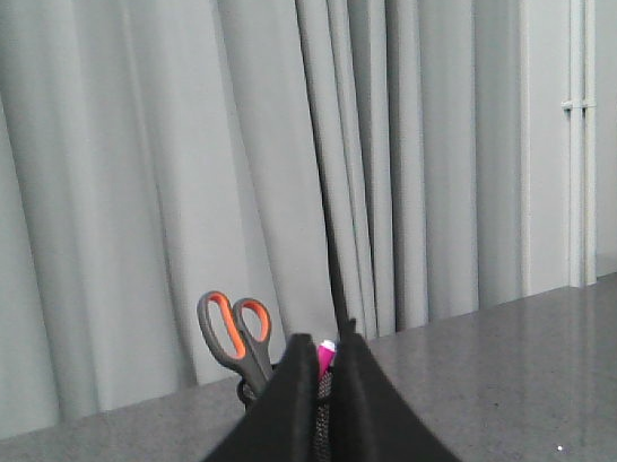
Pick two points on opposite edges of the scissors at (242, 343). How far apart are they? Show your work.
True size ≈ 5.1 cm
Opposite edges: (208, 344), (268, 343)
Size in the image = √((268 − 208)² + (344 − 343)²) = 60 px
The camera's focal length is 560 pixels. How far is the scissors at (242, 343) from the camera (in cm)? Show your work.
Distance from the camera = focal length × true size ÷ size in the image = 560 × 5.1 ÷ 60 = 47.6 cm
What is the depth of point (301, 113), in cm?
75.2
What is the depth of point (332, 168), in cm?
77.0
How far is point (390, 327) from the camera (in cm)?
85.9
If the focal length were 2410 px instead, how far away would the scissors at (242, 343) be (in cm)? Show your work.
Distance from the camera = focal length × true size ÷ size in the image = 2410 × 5.1 ÷ 60 = 204.8 cm
